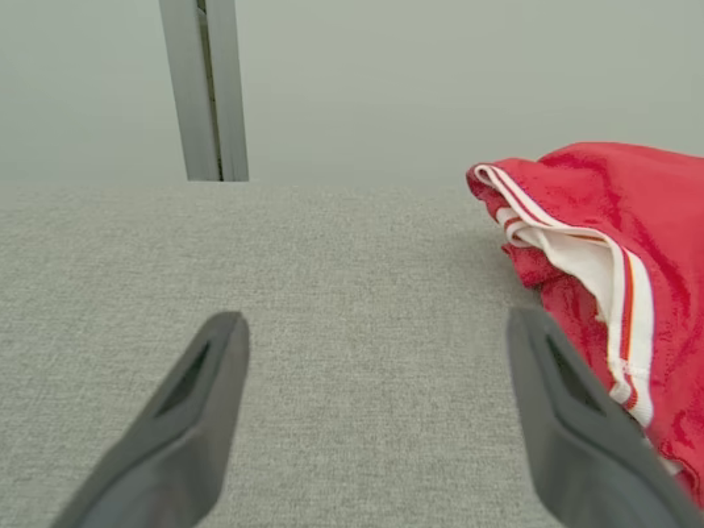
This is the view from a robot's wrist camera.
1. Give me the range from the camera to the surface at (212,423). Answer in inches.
Roughly 3.4in from the viewpoint.
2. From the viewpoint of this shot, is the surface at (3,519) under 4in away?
no
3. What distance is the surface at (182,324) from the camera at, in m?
Its depth is about 0.305m.
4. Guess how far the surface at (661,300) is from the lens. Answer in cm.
24.9cm from the camera.
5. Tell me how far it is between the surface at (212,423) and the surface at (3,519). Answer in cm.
Approximately 17.8cm.
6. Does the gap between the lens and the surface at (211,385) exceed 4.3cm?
yes
